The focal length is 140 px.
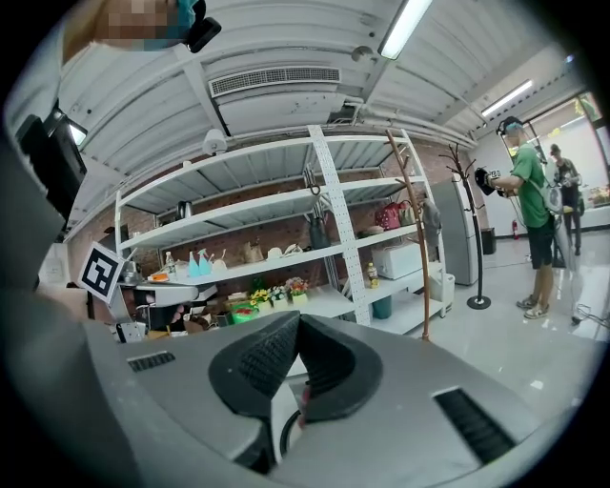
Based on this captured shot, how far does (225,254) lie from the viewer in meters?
1.494

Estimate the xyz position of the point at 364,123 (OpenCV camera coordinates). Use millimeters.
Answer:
(810, -1585, 1475)

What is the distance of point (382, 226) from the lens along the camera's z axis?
1.191 metres

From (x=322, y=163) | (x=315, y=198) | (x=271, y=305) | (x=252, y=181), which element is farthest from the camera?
(x=252, y=181)

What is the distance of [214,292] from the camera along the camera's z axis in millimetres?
1340

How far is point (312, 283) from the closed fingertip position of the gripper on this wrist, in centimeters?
153.1

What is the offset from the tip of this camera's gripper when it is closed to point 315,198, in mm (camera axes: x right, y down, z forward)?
(108, -401, 960)

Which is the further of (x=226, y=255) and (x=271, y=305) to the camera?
(x=226, y=255)

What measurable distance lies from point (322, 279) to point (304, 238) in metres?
0.506

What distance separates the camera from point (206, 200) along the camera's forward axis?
4.788ft

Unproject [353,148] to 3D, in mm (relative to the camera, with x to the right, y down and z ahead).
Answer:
(469, -895, 1157)

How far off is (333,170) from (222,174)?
0.952 metres

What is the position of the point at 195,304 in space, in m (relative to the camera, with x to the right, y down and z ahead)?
(-1.049, 0.592, 1.168)

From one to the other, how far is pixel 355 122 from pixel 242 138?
4.687 ft

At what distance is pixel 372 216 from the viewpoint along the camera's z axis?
5.468 ft

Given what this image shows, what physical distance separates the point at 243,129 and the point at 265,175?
70.7 cm

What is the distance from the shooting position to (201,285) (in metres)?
1.374

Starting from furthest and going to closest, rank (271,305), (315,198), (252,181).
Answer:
(252,181)
(271,305)
(315,198)

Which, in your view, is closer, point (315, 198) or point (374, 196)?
point (315, 198)

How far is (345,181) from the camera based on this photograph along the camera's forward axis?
1.633m

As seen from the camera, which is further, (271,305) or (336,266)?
(336,266)

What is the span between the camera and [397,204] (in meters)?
1.257

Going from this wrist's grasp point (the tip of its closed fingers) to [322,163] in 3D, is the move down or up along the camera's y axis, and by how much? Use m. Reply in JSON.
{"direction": "up", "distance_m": 0.633}

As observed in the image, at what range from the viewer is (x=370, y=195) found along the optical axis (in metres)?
1.454

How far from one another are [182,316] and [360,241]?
168.3cm

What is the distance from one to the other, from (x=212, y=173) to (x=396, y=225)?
166.0cm

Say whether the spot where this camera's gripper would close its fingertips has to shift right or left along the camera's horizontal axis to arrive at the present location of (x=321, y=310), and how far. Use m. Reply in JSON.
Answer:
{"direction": "right", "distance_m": 0.143}
